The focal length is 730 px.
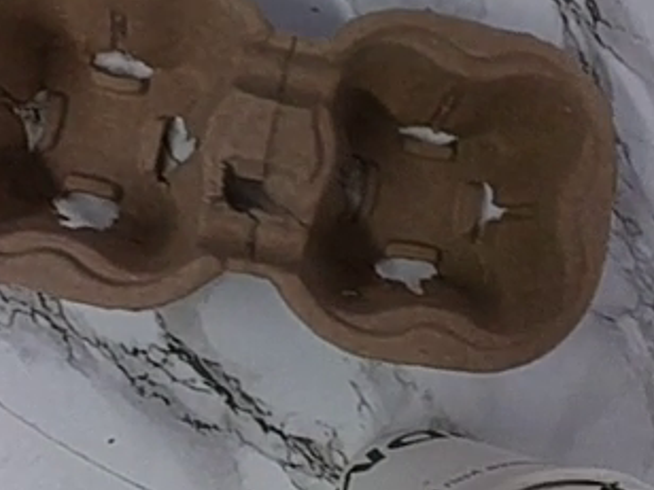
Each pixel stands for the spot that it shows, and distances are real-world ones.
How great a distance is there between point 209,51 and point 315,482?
0.484ft

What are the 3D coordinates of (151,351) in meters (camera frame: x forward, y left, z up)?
(0.239, 0.058, -0.036)

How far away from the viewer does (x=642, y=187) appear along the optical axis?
0.269 m

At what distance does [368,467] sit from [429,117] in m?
0.117

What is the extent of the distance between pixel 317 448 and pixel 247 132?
0.112 metres

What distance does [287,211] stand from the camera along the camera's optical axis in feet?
0.693

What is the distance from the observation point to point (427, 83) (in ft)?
0.738

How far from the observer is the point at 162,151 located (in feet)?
0.783

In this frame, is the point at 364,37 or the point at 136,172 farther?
the point at 136,172

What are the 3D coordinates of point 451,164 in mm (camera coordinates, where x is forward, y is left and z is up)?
(254, -44, 28)

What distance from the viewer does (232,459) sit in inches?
9.52

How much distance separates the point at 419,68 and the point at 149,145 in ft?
0.298

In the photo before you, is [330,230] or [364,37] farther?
[330,230]

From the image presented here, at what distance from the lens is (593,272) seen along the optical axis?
0.709 feet

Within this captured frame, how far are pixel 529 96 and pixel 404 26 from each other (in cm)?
4.8

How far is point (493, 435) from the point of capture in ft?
0.840

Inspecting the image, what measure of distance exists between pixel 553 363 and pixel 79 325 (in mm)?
168

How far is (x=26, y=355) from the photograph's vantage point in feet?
0.762

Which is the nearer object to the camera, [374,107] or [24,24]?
[24,24]

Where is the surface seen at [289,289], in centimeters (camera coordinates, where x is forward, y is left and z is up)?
(20.4, 1.0, -1.2)

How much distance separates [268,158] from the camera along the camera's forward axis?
201mm
